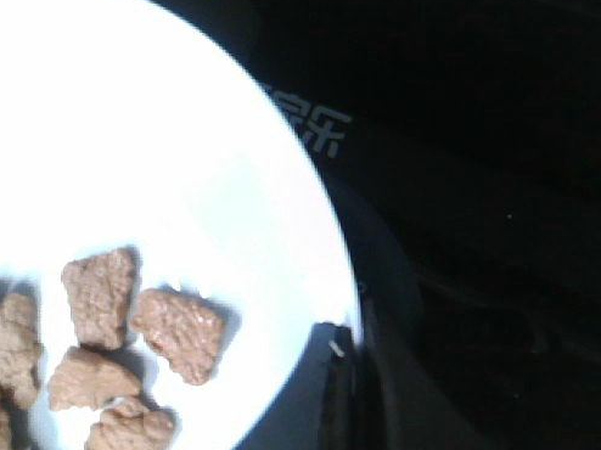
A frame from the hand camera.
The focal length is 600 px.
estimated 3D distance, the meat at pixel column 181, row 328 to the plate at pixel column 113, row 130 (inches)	2.0
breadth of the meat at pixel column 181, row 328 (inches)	0.6
